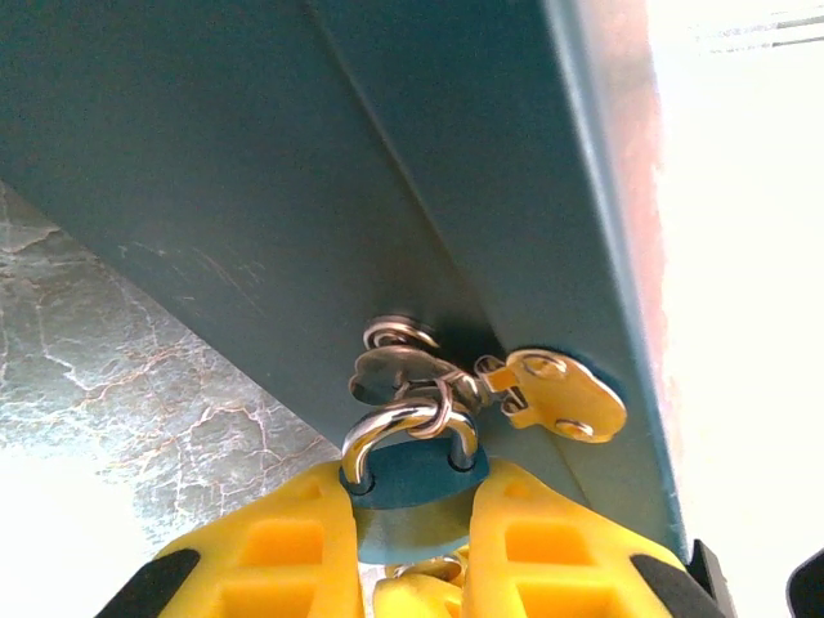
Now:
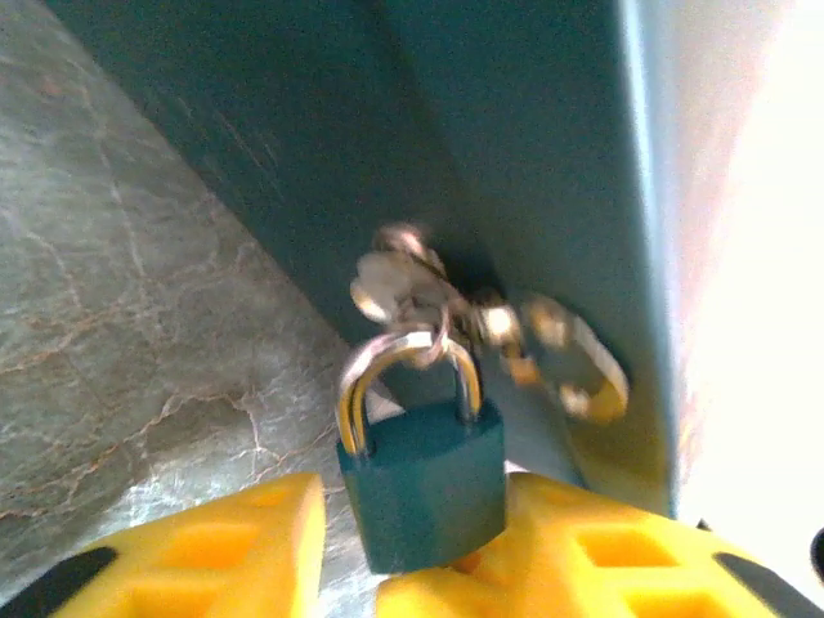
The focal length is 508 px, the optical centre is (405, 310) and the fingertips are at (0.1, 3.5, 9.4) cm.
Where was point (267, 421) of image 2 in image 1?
[272, 430]
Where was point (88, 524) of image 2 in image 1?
[151, 493]
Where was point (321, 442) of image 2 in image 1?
[312, 449]
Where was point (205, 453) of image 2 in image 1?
[228, 450]
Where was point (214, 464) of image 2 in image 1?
[234, 459]
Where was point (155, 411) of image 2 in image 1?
[197, 417]
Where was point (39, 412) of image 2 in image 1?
[128, 413]
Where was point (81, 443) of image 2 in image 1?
[151, 435]
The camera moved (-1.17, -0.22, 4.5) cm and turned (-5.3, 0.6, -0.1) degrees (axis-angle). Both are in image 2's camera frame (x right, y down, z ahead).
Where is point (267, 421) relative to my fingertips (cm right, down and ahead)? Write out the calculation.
Match in image 1: (272, 430)
Lens distortion: small
With the camera's turn undone = (272, 430) rotated by (5.3, -0.6, 0.1) degrees = (268, 381)
Shift in y = 381 − 421 = -40 px
Pixels from centre = 381 − 310 = 71 px
Depth = (focal length × move down − pixels from centre × move ahead) / shift = (508 × (-0.22) − 71 × 4.5) / (-40) = (-111.76 − 319.5) / (-40) = -431.26 / (-40) = 10.8 cm
Right of the camera = (x − centre x) × depth / focal length = (267 − 405) × 10.8 / 508 = -2.9 cm
Down from the camera = (y − centre y) × depth / focal length = (421 − 310) × 10.8 / 508 = 2.4 cm
Offset = (right, down, depth) − fingertips = (-2.9, 2.4, 10.8) − (0.1, 3.5, 9.4) = (-3.0, -1.1, 1.4) cm
Between the fingers? no
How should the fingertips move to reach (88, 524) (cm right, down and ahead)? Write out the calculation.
Match in image 1: (151, 493)
Lens distortion: small
With the camera's turn undone = (151, 493) rotated by (5.3, -0.6, 0.1) degrees = (151, 442)
Shift in y = 442 − 524 = -82 px
Pixels from centre = 442 − 310 = 132 px
Depth = (focal length × move down − pixels from centre × move ahead) / shift = (508 × (-0.22) − 132 × 4.5) / (-82) = (-111.76 − 594) / (-82) = -705.76 / (-82) = 8.6 cm
Right of the camera = (x − centre x) × depth / focal length = (88 − 405) × 8.6 / 508 = -5.4 cm
Down from the camera = (y − centre y) × depth / focal length = (524 − 310) × 8.6 / 508 = 3.6 cm
Offset = (right, down, depth) − fingertips = (-5.4, 3.6, 8.6) − (0.1, 3.5, 9.4) = (-5.5, 0.1, -0.8) cm
Between the fingers? no
